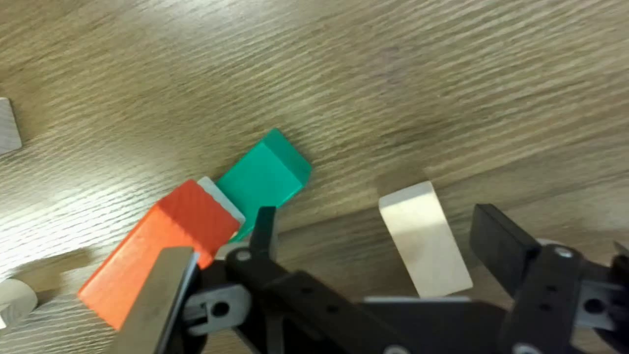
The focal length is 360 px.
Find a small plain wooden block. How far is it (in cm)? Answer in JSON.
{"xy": [425, 241], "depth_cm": 18.7}
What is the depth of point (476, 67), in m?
0.169
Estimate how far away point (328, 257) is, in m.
0.213
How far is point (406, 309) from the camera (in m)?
0.090
